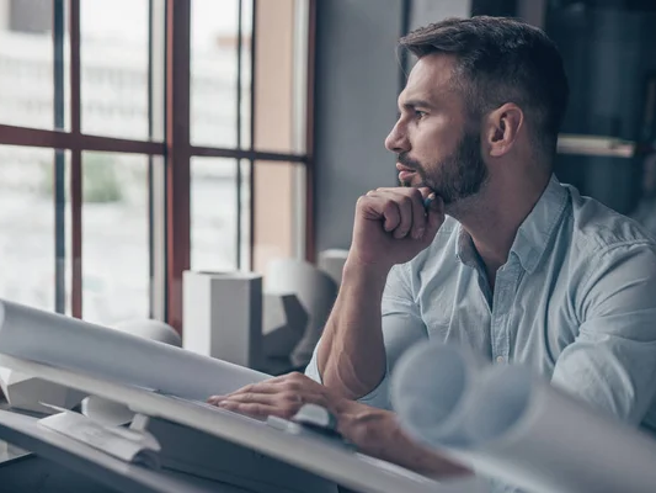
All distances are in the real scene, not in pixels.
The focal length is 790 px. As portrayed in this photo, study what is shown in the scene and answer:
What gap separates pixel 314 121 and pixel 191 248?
84cm

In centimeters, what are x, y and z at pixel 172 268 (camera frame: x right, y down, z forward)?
(-41, 6, 210)

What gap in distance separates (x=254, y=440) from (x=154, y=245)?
5.17ft

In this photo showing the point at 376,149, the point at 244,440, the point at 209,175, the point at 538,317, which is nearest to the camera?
the point at 244,440

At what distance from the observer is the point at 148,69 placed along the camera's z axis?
2055mm

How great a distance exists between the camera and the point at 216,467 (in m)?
0.71

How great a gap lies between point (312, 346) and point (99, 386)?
5.13 ft

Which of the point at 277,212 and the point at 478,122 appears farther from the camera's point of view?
the point at 277,212

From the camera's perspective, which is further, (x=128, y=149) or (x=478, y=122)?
(x=128, y=149)

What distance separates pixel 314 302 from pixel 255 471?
1.58 meters

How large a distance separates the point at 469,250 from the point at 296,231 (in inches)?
58.0

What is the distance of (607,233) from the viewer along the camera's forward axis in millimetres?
1207

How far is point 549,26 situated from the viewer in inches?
118

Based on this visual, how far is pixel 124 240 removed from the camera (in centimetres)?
200

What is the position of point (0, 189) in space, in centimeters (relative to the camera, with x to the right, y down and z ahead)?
(-67, -12, 162)

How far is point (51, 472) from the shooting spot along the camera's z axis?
1009 millimetres

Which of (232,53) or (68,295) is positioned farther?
(232,53)

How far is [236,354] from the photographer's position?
72.0 inches

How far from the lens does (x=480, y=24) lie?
4.55 feet

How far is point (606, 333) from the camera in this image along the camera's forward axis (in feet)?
3.36

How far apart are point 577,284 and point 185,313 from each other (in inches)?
38.6

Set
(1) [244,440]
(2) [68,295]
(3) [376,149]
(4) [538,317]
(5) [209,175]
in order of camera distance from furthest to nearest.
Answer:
(3) [376,149] → (5) [209,175] → (2) [68,295] → (4) [538,317] → (1) [244,440]

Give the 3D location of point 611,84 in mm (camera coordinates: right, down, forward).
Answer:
(1079, -617, 3022)
